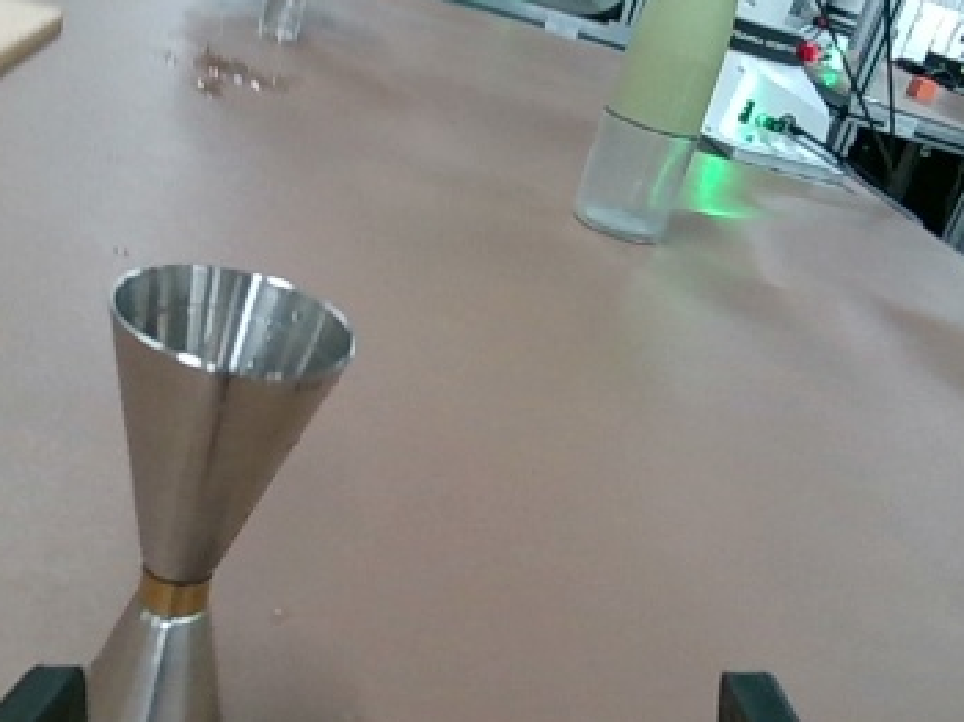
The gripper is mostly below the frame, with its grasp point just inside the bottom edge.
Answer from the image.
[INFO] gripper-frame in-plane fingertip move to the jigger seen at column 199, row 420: 40 mm to the left, 35 mm up.
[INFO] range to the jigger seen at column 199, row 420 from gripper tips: 63 mm.
